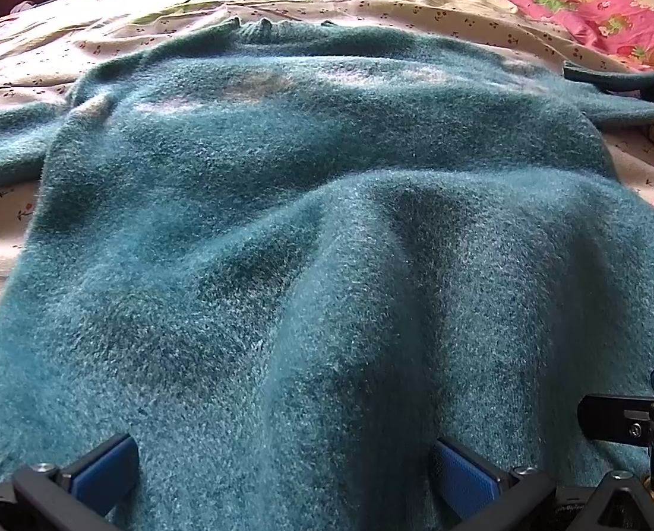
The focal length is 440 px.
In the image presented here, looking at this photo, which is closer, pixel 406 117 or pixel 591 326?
pixel 591 326

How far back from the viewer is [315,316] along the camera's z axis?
0.14m

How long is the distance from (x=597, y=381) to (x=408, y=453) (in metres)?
0.10

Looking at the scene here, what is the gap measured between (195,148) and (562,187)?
0.746 ft

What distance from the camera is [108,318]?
17.7 centimetres

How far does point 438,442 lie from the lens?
13.0 cm

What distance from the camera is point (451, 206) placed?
0.19 m

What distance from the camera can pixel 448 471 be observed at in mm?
116

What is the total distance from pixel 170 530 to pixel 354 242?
12.0 centimetres

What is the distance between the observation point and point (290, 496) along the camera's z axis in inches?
4.02

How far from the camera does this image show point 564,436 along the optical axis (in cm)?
13.6

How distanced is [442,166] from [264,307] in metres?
0.16

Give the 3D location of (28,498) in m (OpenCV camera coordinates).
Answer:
(-0.059, 0.044, 0.064)

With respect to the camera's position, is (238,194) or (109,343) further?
(238,194)

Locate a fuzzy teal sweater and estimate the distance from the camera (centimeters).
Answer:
(281, 211), 22.4 centimeters

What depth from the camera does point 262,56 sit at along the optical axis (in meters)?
0.39

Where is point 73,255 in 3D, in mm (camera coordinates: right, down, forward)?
(-138, -10, 216)

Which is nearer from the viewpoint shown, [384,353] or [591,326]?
[384,353]
